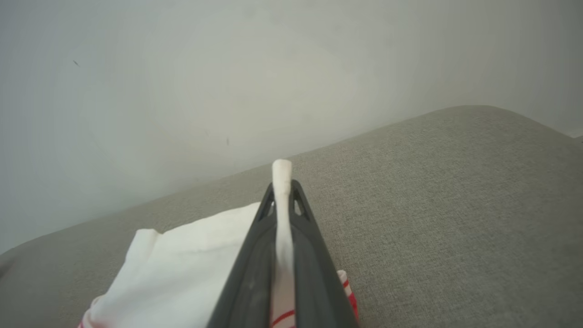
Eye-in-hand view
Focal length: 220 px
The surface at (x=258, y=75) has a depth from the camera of 0.36 metres.
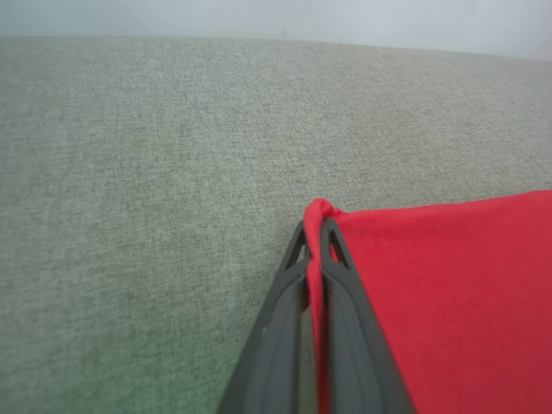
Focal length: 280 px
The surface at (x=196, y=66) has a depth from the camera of 0.18 metres.
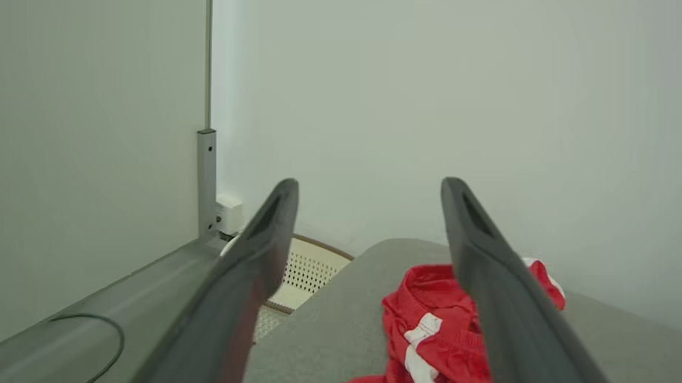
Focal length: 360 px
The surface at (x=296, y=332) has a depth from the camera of 0.37 metres.
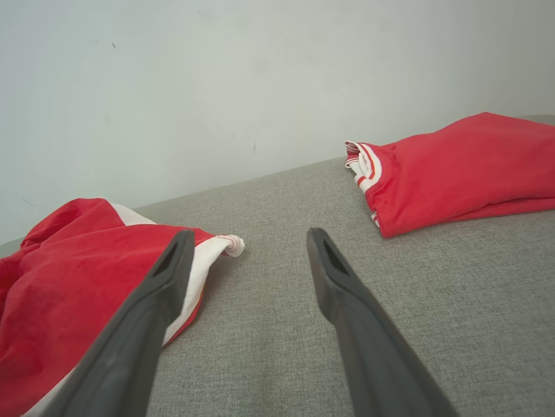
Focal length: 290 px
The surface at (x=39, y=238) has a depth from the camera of 0.28 metres.
